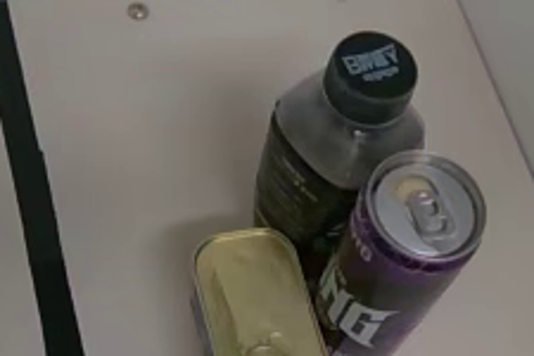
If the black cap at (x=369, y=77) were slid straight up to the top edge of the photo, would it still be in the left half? No
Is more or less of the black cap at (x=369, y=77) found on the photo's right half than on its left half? More
